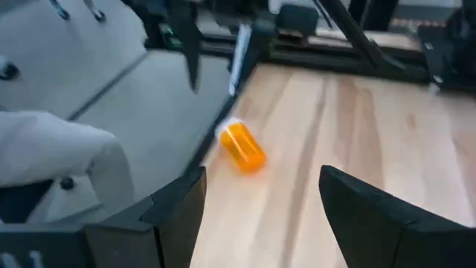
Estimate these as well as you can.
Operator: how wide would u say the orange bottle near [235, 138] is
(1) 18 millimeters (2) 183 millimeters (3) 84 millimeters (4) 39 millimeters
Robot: 4
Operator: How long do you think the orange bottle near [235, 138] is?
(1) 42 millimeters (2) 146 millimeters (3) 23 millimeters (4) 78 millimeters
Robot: 4
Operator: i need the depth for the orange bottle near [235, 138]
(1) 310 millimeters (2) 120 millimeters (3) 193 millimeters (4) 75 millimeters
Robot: 1
